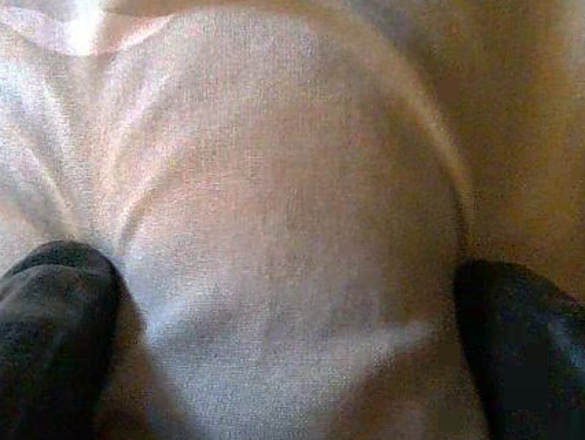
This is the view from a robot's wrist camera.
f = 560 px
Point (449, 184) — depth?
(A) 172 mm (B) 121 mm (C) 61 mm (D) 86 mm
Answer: (D) 86 mm
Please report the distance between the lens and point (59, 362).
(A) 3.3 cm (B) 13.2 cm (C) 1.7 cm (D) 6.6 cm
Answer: (D) 6.6 cm
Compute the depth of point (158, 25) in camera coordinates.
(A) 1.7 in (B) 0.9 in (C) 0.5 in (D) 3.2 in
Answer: (D) 3.2 in
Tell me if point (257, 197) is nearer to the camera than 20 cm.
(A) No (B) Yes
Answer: (B) Yes
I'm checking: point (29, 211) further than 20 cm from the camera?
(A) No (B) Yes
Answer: (A) No
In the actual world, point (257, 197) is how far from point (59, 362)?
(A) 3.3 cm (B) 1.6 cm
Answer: (A) 3.3 cm
